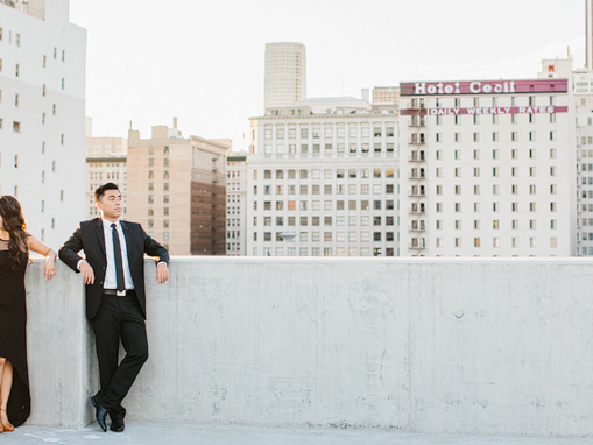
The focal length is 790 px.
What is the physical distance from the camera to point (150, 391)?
21.8 feet

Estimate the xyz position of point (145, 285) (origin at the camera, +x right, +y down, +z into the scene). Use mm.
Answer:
(-1253, 524, 6612)

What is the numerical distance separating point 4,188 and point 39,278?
3008 inches

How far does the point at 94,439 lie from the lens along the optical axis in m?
6.17

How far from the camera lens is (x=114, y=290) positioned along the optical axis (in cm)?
641

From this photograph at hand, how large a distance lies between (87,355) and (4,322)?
71 cm

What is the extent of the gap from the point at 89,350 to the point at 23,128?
7860 cm

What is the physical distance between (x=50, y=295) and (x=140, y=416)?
1.24 m

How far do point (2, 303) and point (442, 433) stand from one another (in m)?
3.62

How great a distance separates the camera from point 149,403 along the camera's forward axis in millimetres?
6637

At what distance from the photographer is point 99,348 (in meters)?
6.42

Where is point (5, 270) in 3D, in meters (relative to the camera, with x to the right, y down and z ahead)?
(-2.33, 0.38, 6.44)

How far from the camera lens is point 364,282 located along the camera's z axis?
6.25 metres

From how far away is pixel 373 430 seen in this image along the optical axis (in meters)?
6.19

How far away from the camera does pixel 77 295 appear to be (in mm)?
6520

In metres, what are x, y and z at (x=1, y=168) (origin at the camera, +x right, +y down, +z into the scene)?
(-28.32, -5.25, 76.92)

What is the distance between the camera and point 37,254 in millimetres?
7296

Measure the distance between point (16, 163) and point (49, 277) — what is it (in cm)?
7732
